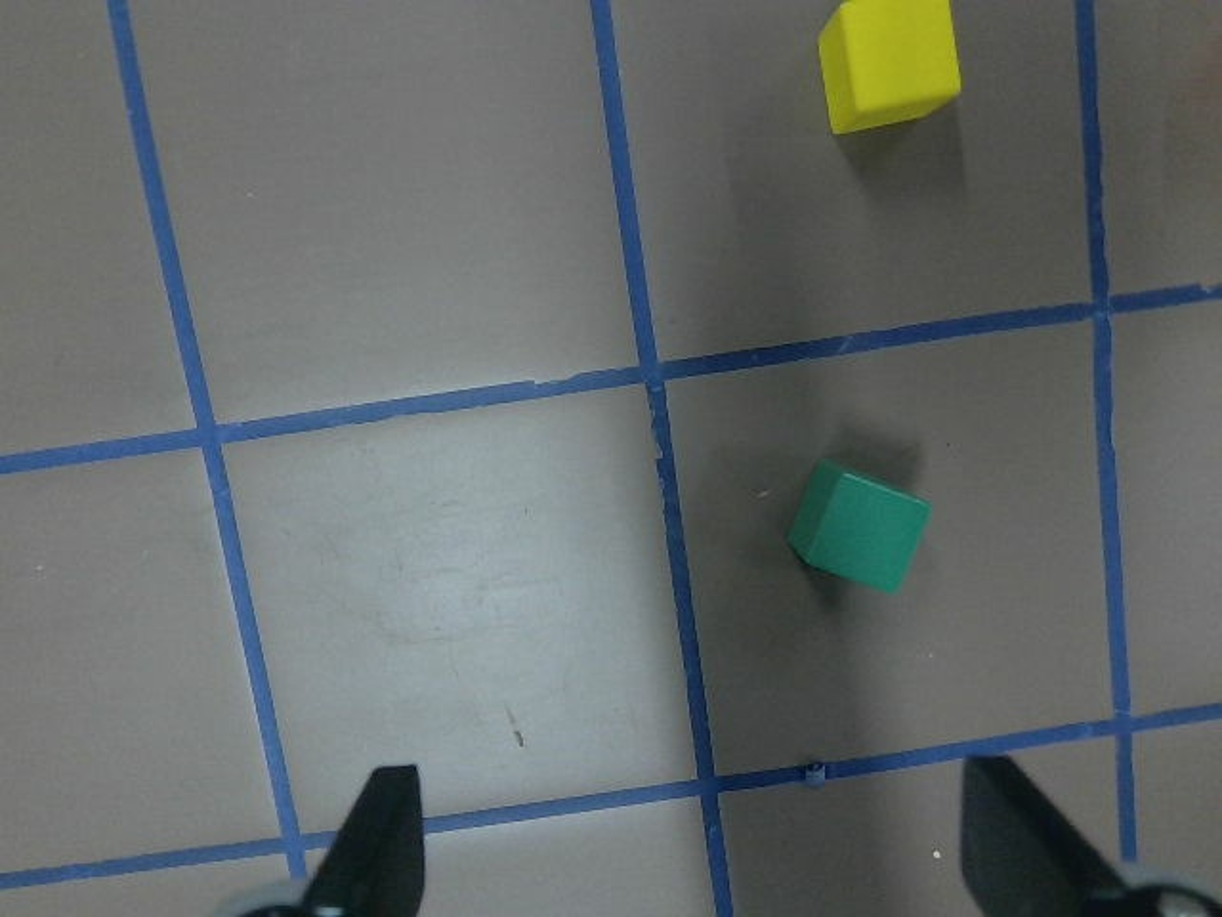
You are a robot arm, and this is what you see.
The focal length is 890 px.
> What's the minimum gripper opening that fits around the green cube at (860, 526)?
(1) 0.012 m (2) 0.020 m (3) 0.060 m (4) 0.035 m
3
> Give me the depth of the yellow cube at (888, 56).
(1) 0.408 m (2) 0.805 m
1
